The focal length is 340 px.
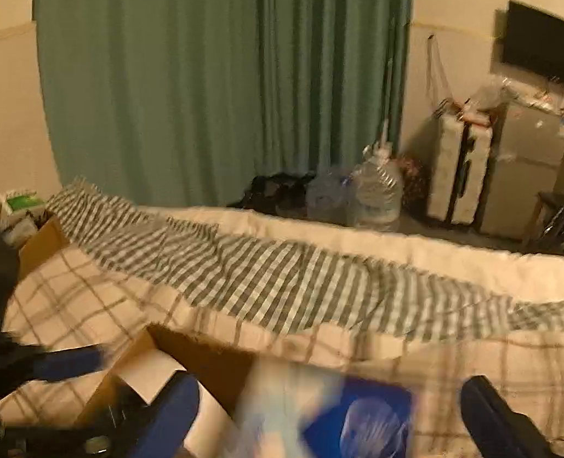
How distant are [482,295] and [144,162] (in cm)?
123.4

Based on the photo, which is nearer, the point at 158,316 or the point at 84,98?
the point at 158,316

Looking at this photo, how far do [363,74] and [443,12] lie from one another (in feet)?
2.20

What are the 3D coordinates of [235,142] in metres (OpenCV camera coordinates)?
(-0.282, -0.521, 1.971)

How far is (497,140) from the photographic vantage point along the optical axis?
4.818ft

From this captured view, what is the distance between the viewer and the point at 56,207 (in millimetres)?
666

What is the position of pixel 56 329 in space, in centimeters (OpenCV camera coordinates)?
(-26.5, 10.0, 31.3)

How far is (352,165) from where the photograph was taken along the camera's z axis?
2227 mm

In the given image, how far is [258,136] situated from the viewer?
2252mm

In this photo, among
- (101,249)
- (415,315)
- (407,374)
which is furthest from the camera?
(101,249)

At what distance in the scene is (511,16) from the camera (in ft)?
4.35

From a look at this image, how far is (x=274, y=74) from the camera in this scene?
6.791ft

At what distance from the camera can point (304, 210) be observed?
1.93 m

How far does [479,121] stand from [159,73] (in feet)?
4.94

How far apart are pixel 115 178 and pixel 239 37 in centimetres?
118.3

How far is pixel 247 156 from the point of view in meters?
2.16

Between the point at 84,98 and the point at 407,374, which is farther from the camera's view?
the point at 84,98

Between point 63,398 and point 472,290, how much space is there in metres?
0.50

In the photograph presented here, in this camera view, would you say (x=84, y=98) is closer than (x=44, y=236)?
No

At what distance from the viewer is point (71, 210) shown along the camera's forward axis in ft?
2.14

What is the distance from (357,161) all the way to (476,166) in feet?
2.84

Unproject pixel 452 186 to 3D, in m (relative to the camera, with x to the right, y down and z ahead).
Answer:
(0.889, -0.250, 1.625)

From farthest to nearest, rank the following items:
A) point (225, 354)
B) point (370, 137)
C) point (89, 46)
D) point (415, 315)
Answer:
point (370, 137) → point (89, 46) → point (415, 315) → point (225, 354)
